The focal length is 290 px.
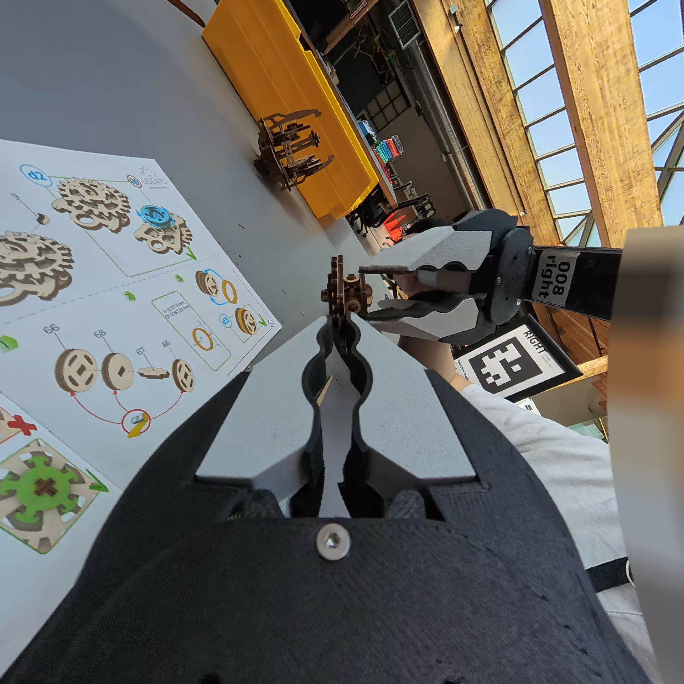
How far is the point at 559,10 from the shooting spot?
2.845m

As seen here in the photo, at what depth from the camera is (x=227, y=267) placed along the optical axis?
0.698 feet

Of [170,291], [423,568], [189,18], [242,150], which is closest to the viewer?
[423,568]

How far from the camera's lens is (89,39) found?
19.3 cm

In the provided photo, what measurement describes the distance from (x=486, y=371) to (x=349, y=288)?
83.8cm

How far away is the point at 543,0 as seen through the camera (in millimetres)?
2898

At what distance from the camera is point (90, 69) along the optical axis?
182mm

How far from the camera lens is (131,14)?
0.833ft

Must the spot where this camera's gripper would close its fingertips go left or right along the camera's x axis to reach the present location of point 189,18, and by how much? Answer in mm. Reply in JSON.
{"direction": "left", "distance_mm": 195}

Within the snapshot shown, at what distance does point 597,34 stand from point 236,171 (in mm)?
4745

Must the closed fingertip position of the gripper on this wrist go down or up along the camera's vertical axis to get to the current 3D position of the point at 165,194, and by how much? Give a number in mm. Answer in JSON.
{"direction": "up", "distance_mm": 83}

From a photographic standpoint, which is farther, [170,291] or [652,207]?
[652,207]

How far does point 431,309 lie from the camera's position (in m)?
0.184

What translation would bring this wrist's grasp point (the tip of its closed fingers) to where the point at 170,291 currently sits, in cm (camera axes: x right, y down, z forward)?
(-9.4, -1.4, 0.6)

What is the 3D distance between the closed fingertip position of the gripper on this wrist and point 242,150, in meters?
0.296

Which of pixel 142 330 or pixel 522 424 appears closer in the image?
pixel 142 330

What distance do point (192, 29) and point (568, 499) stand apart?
70.8 centimetres

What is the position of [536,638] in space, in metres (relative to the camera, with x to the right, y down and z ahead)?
(0.027, 0.041, 0.040)

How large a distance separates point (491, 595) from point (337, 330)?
0.111 m

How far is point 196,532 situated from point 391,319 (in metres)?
0.136

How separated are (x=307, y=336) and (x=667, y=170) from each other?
783.0 cm

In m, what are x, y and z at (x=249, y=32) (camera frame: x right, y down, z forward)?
(-0.116, -0.387, 0.360)

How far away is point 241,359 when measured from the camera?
18.3 centimetres

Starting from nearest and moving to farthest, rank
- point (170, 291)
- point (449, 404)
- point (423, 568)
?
point (423, 568), point (449, 404), point (170, 291)

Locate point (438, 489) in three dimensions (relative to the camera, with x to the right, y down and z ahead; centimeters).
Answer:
(2.1, 3.2, 6.2)

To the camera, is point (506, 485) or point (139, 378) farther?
point (139, 378)

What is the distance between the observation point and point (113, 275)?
134 millimetres
